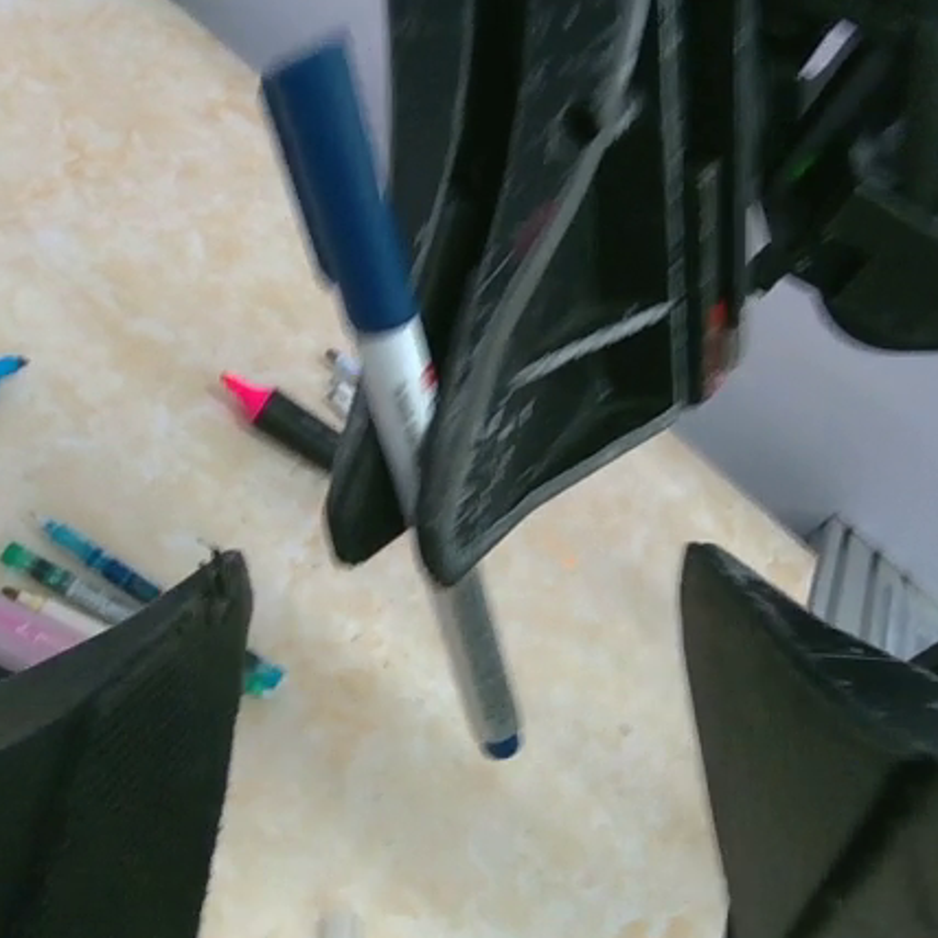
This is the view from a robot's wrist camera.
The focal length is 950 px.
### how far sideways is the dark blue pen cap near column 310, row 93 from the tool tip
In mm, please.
21 mm to the left

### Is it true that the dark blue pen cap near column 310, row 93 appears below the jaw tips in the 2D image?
no

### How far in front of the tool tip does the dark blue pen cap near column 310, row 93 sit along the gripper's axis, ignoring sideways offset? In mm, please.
32 mm

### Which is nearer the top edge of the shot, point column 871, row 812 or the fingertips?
the fingertips

